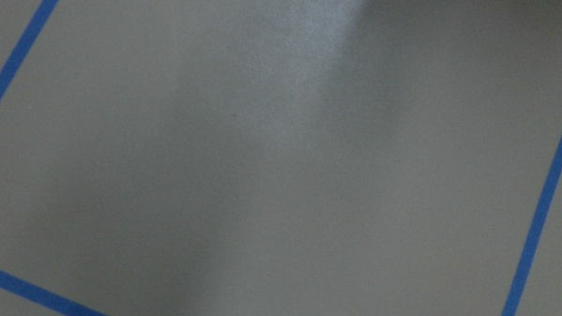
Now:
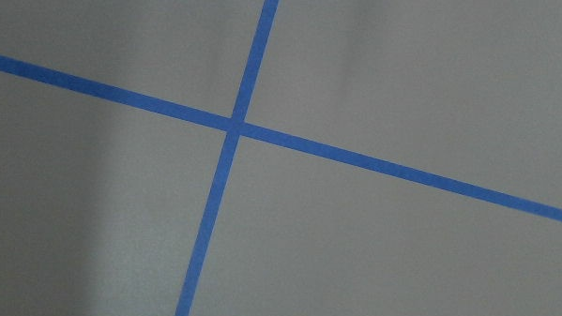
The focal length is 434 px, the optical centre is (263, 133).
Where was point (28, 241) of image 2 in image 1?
out of view
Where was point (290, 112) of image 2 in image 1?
out of view
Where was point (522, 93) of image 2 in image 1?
out of view
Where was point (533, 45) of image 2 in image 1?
out of view
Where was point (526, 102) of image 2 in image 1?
out of view
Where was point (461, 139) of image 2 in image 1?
out of view
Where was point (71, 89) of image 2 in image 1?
out of view
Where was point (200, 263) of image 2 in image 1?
out of view
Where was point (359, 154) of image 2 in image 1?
out of view
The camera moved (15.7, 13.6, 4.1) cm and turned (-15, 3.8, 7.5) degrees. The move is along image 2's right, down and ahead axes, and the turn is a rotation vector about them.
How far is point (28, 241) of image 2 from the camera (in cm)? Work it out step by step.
Same point in image 1: out of view, so can't triangulate
Estimated depth ≈ 30.0 cm
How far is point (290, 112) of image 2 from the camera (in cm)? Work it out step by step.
Same point in image 1: out of view, so can't triangulate
Estimated depth ≈ 32.2 cm
